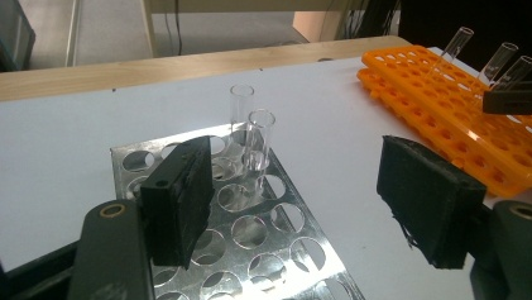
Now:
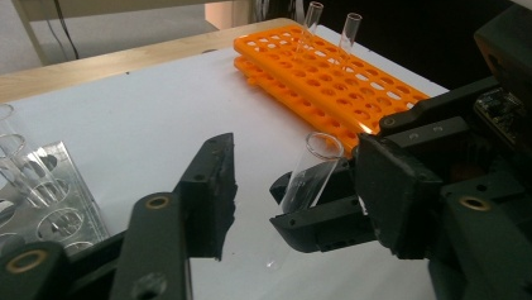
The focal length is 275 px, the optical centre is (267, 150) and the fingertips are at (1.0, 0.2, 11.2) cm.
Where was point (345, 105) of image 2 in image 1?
[479, 132]
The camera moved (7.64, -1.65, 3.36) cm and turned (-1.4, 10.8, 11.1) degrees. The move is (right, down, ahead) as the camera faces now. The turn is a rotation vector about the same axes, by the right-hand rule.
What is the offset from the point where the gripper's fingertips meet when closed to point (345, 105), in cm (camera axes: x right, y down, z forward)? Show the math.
In image 1: (479, 132)
Lens distortion: small
Corrected for the turn = (479, 132) rotated by (1.4, -10.8, -11.1) degrees = (400, 96)
Shift in x = 400 − 345 = 55 px
Pixels from centre = 400 − 267 = 133 px
Depth = (focal length × move right − pixels from centre × move ahead) / shift = (275 × 7.64 − 133 × 3.36) / 55 = (2101 − 446.88) / 55 = 1654.12 / 55 = 30.1 cm
Right of the camera = (x − centre x) × depth / focal length = (345 − 267) × 30.1 / 275 = 8.5 cm
Down from the camera = (y − centre y) × depth / focal length = (105 − 150) × 30.1 / 275 = -4.9 cm
Offset = (right, down, depth) − fingertips = (8.5, -4.9, 30.1) − (1.0, 0.2, 11.2) = (7.5, -5.1, 18.9) cm
Between the fingers? no
